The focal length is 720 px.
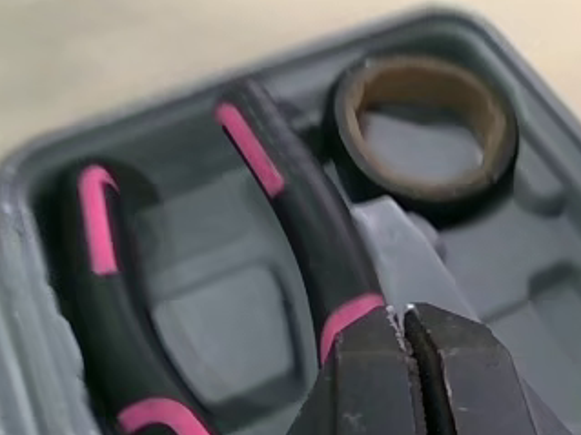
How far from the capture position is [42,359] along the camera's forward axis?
0.133m

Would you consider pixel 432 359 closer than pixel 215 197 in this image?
Yes

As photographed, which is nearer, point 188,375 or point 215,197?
point 188,375

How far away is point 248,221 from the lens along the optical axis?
0.525 feet

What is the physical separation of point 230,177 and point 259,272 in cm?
2.7

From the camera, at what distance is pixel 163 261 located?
156 mm

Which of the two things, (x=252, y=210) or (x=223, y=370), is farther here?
(x=252, y=210)

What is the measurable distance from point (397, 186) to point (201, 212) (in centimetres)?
4.4

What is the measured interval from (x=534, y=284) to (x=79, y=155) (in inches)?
3.95

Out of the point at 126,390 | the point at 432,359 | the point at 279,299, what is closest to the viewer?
the point at 432,359

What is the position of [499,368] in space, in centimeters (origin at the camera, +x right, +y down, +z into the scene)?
(2.2, 1.6, 7.2)

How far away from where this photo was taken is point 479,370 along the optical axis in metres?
0.071

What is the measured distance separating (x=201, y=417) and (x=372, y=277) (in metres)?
0.040

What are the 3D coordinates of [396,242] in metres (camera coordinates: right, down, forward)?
(0.022, 0.005, 0.145)

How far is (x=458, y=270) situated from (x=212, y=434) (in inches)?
2.39

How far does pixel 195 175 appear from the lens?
16.7 cm

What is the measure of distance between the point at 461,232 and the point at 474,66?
0.147ft

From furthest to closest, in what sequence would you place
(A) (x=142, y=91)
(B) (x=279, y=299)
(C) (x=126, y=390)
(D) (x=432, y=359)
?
(A) (x=142, y=91) → (B) (x=279, y=299) → (C) (x=126, y=390) → (D) (x=432, y=359)

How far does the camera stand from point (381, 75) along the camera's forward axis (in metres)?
0.168

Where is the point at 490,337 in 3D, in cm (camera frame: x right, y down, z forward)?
(2.2, 1.3, 7.8)

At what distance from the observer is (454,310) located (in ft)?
0.447

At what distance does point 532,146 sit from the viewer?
15.9cm

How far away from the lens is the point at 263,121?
0.154 meters
